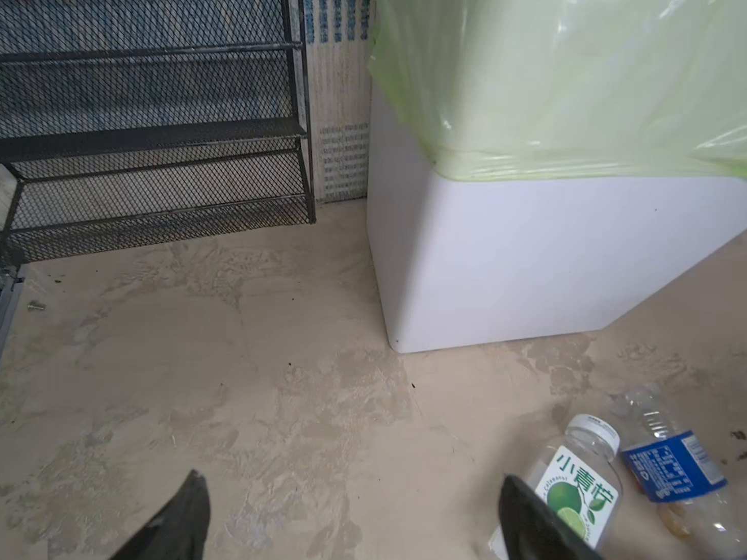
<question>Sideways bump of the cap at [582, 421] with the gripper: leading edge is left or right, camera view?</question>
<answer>right</answer>
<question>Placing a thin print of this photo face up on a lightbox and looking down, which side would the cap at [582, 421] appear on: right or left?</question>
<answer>right</answer>
